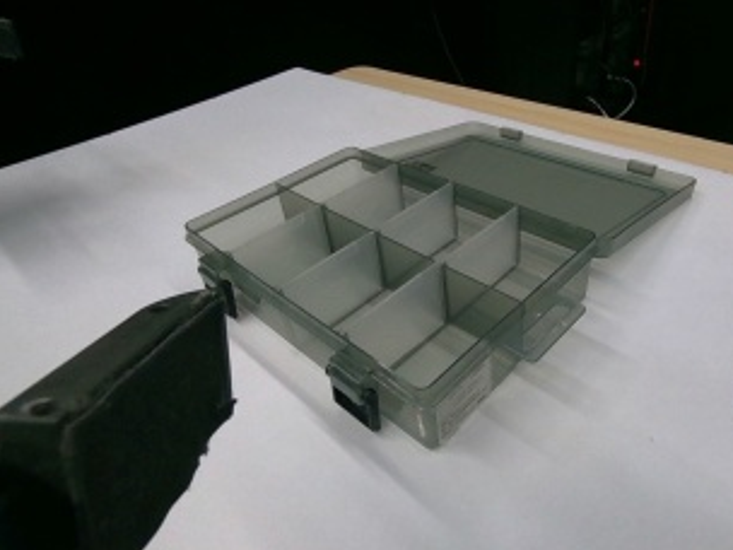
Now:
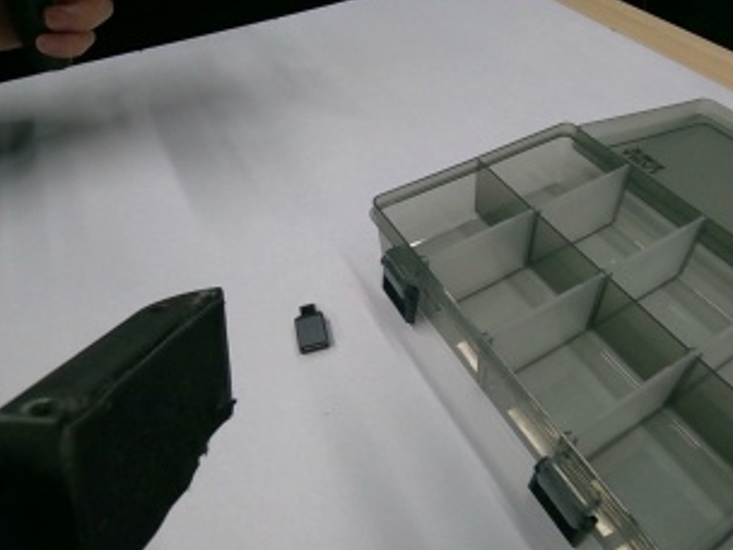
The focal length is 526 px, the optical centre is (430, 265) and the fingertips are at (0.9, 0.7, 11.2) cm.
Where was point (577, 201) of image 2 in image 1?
[359, 195]
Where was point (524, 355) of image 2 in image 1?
[331, 315]
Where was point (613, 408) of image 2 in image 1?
[371, 311]
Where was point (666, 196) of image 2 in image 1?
[432, 181]
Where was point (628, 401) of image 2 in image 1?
[385, 304]
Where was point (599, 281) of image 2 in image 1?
[371, 238]
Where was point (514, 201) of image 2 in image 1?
[310, 206]
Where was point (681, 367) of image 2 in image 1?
[432, 276]
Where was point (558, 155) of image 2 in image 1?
[350, 173]
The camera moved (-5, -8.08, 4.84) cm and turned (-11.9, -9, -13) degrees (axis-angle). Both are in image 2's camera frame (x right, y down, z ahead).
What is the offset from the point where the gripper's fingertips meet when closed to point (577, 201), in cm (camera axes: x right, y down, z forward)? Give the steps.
In image 1: (359, 195)
Lens distortion: small
Without the rotation = (359, 195) rotated by (11.9, 9, 13) degrees = (471, 75)
Shift in y = 75 − 201 = -126 px
Pixels from centre = 75 − 265 = -190 px
Depth = (focal length × move down − pixels from centre × move ahead) ÷ shift = (526 × (-8.08) − (-190) × 4.84) ÷ (-126) = (-4250.08 − (-919.6)) ÷ (-126) = -3330.48 ÷ (-126) = 26.4 cm
Right of the camera = (x − centre x) × depth ÷ focal length = (577 − 430) × 26.4 ÷ 526 = 7.4 cm
Down from the camera = (y − centre y) × depth ÷ focal length = (201 − 265) × 26.4 ÷ 526 = -3.2 cm
From the fingertips = (right, down, depth) − fingertips = (7.4, -3.2, 26.4) − (0.9, 0.7, 11.2) = (6.5, -3.9, 15.2) cm
Would the fingertips close on that exact spot? no
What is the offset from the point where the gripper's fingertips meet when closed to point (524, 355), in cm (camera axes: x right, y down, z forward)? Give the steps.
In image 1: (331, 315)
Lens distortion: small
Without the rotation = (331, 315) rotated by (11.9, 9, 13) degrees = (418, 192)
Shift in y = 192 − 355 = -163 px
Pixels from centre = 192 − 265 = -73 px
Depth = (focal length × move down − pixels from centre × move ahead) ÷ shift = (526 × (-8.08) − (-73) × 4.84) ÷ (-163) = (-4250.08 − (-353.32)) ÷ (-163) = -3896.76 ÷ (-163) = 23.9 cm
Right of the camera = (x − centre x) × depth ÷ focal length = (524 − 430) × 23.9 ÷ 526 = 4.3 cm
Down from the camera = (y − centre y) × depth ÷ focal length = (355 − 265) × 23.9 ÷ 526 = 4.1 cm
From the fingertips = (right, down, depth) − fingertips = (4.3, 4.1, 23.9) − (0.9, 0.7, 11.2) = (3.4, 3.4, 12.7) cm
Would the fingertips close on that exact spot? no
